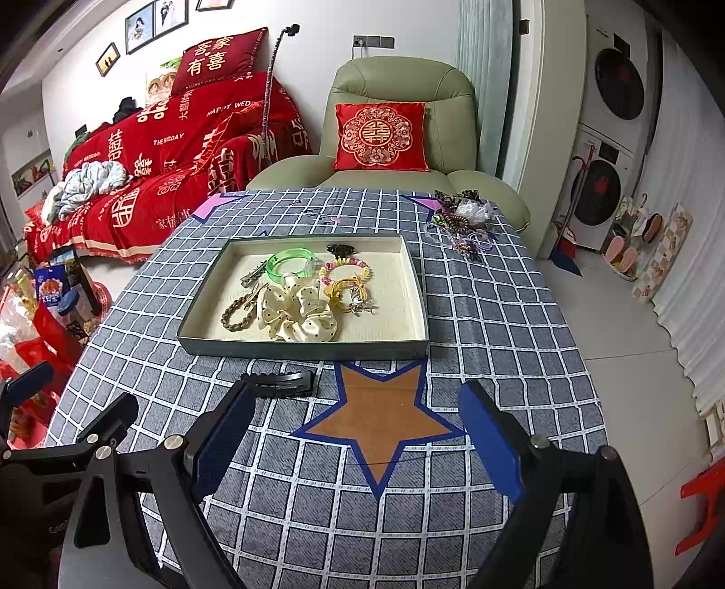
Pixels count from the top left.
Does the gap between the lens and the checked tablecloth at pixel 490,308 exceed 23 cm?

yes

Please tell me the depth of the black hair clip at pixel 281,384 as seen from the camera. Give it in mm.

276 mm

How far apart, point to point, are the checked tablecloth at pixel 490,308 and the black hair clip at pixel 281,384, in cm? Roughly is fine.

29 cm

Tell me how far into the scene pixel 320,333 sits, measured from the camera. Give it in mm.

308 mm

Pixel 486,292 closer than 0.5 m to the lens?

yes

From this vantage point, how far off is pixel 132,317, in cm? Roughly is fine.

35 cm

